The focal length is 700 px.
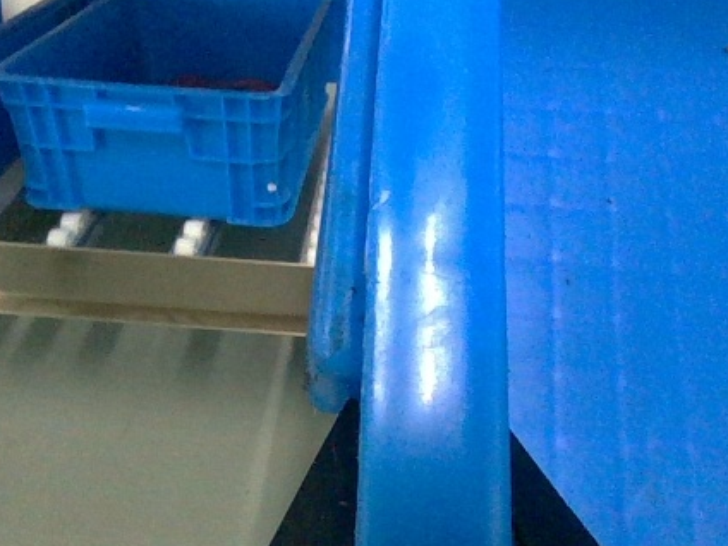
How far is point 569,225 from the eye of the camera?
260 millimetres

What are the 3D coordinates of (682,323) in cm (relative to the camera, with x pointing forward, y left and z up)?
(24.5, -11.2, -1.8)

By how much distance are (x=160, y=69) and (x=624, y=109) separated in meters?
0.914

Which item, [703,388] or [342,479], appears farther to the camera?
[703,388]

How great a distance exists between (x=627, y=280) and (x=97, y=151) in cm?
62.5

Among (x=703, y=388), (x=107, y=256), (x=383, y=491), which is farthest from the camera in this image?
(x=107, y=256)

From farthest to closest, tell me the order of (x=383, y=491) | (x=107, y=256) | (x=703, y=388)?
(x=107, y=256)
(x=703, y=388)
(x=383, y=491)

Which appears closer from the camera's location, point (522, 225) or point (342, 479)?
point (342, 479)

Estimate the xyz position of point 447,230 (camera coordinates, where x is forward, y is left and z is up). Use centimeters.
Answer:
(8.0, -0.9, 0.5)

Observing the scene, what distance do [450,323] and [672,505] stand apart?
18.1 centimetres

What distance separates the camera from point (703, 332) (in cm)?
24.4

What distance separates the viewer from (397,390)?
73mm

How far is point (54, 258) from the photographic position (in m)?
0.711

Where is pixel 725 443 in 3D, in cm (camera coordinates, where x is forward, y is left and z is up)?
(22.9, -11.9, -5.6)

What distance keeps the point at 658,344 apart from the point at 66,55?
79.3cm

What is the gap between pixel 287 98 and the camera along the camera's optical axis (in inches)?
27.59

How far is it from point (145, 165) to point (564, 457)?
620 mm

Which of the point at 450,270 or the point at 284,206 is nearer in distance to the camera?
the point at 450,270

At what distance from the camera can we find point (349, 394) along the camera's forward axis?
8.4 cm

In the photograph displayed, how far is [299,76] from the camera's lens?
738 mm

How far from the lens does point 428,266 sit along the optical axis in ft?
0.257

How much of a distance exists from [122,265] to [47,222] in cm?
14.6

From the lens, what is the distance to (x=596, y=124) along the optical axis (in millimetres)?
278
